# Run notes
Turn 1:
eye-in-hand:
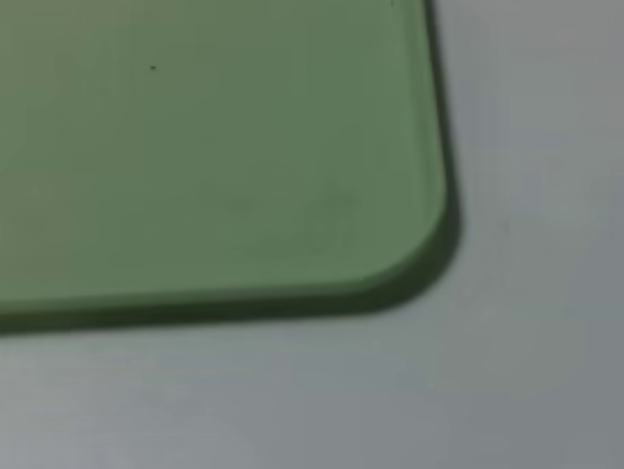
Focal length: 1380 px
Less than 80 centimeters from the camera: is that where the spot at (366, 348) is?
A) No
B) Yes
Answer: B
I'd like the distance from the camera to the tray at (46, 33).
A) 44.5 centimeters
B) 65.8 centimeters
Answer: A
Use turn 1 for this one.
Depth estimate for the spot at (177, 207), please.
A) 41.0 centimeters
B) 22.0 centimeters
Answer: A
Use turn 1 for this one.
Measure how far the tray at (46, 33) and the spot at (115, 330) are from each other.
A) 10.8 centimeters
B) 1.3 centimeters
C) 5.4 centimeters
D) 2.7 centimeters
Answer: A
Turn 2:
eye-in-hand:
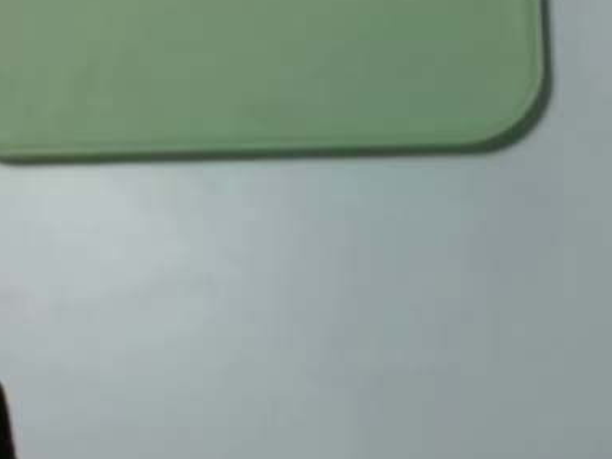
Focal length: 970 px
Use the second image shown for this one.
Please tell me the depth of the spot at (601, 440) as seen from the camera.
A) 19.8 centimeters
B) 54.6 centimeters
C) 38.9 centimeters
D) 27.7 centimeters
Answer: C
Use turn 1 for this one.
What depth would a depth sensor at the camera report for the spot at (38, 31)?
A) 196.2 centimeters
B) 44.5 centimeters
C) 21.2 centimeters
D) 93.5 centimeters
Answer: B
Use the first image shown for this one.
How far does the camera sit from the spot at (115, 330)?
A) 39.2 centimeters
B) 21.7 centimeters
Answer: A
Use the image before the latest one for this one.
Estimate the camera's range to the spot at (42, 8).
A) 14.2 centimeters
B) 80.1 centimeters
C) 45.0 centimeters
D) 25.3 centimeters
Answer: C
